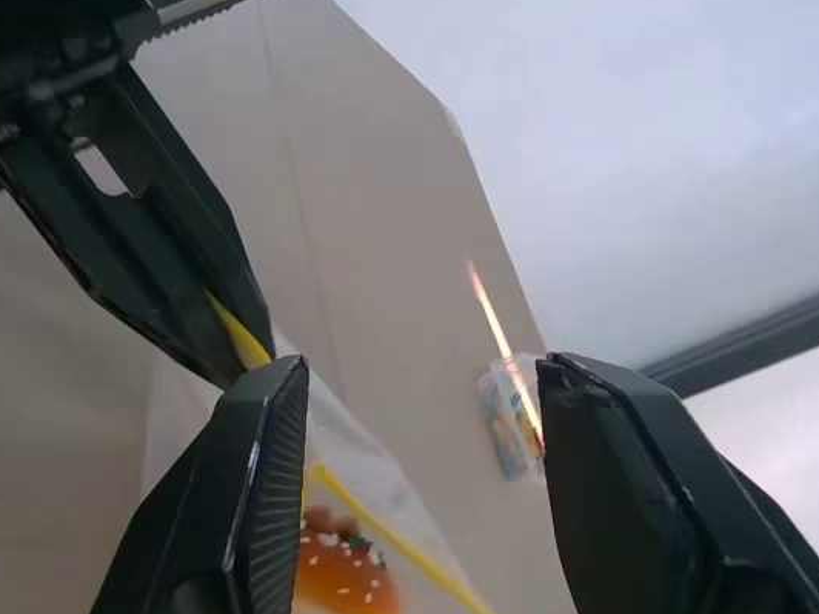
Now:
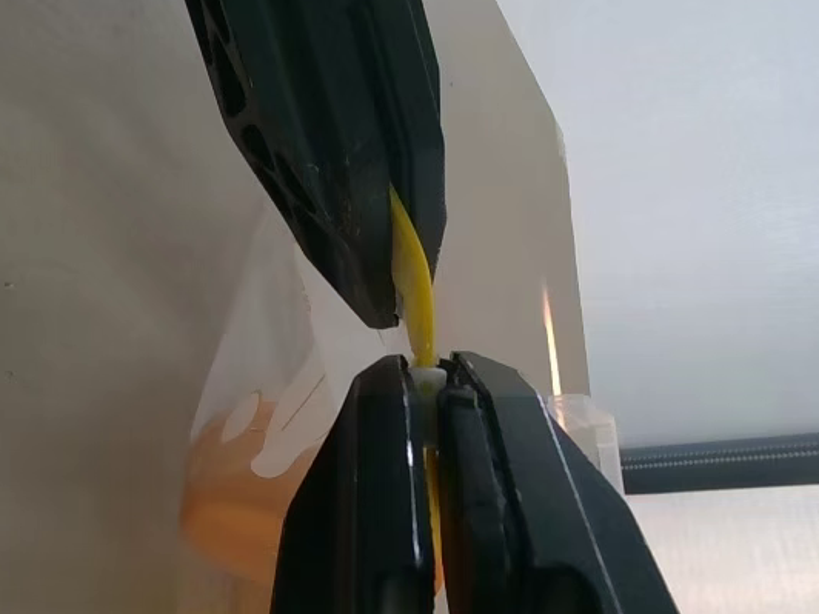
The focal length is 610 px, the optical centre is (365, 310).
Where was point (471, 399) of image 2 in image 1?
on the gripper
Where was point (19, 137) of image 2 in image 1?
out of view
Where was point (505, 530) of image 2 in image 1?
on the gripper
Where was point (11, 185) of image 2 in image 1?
out of view
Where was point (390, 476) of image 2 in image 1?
on the gripper
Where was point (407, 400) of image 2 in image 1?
on the gripper
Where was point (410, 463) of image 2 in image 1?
on the gripper
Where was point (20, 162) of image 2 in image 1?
out of view
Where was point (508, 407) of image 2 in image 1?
on the gripper
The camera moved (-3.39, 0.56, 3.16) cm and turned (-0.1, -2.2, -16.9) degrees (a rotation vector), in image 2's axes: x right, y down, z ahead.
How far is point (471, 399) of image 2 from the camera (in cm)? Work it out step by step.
In image 1: it moves with the camera, so can't triangulate
Depth by eye ≈ 7.6 cm
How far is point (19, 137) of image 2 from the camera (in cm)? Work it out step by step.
In image 1: out of view, so can't triangulate
Depth by eye ≈ 15.7 cm
